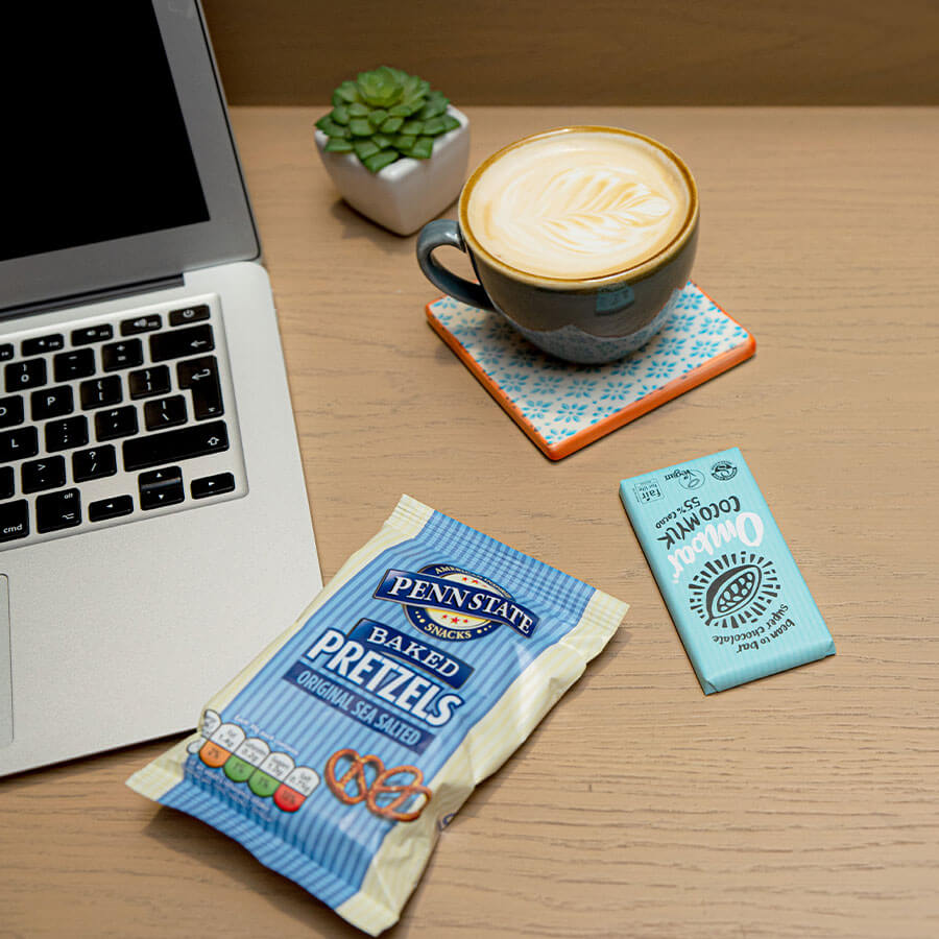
Q: Give me the width of the blue glazed mug at (570, 301), please.
A: approximately 10.3 centimetres
Q: The keyboard key at (175, 446): how long?
A: approximately 4.2 centimetres
Q: I'm about to grab the teal chocolate wrapper at (724, 570). How wide is it?
A: approximately 5.0 centimetres
Q: Does a 4 centimetres opening suffice to grasp the coffee mug at (574, 239) across its width? (Y/N)
A: N
Q: which one closer to camera, the white ceramic planter at (404, 181) or the teal chocolate wrapper at (724, 570)?
A: the teal chocolate wrapper
